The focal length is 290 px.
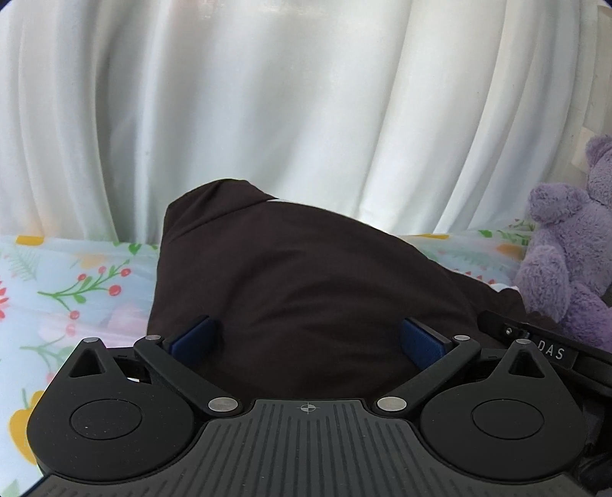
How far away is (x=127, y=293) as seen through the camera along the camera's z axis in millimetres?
233

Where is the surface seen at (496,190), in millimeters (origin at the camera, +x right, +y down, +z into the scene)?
(379, -118, 466)

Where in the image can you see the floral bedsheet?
(57, 275)

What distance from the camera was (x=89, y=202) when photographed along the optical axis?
0.311 metres

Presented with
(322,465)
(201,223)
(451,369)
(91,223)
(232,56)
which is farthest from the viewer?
(91,223)

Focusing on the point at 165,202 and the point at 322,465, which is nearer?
the point at 322,465

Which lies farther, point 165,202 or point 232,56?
point 165,202

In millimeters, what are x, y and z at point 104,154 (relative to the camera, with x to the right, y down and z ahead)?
(-265, -124, 288)

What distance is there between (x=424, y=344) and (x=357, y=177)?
335 millimetres

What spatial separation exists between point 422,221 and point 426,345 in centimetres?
39.7

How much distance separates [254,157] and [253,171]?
21 millimetres

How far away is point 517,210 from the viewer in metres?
0.504

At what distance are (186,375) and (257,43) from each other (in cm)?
33.1

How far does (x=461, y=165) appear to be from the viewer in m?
0.411

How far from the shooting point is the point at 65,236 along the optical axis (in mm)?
327

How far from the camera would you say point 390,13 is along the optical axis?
0.249 metres

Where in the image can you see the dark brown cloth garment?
(306, 290)

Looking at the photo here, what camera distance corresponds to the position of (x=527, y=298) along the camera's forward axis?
0.767ft

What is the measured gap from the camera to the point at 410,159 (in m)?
0.394
